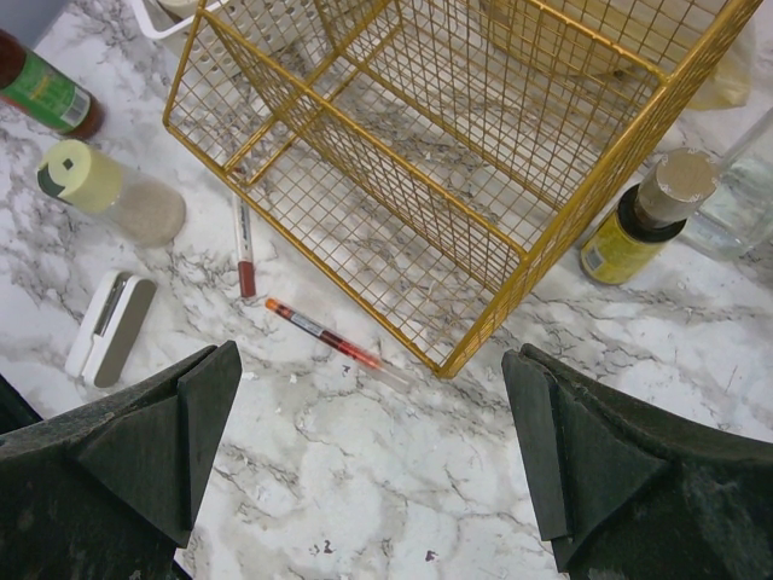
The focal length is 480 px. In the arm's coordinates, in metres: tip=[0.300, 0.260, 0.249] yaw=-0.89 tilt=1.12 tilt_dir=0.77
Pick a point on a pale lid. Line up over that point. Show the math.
Pale lid: pixel (76, 174)
Spot straight below the gripper: (439, 389)
Gap right in the image ~ -0.250 m
Gap up in the image ~ 0.155 m
Image right, in the arm's axes = (cos(yaw), sin(yaw)) = (cos(-0.89), sin(-0.89)) = (0.629, -0.777)
Image up, in the arm's axes = (-sin(yaw), cos(yaw)) = (0.777, 0.629)
Move = gap right * image right + gap up * image up = -0.250 * (0.629, -0.777) + 0.155 * (0.777, 0.629) = (-0.037, 0.292) m
Target = tip + move = (0.300, 0.260) + (-0.037, 0.292) = (0.263, 0.552) m
Length of the move = sqrt((-0.037)**2 + 0.292**2) = 0.294 m
Lined up before moving (within 0.02 m)? 0.294 >= 0.02, so no
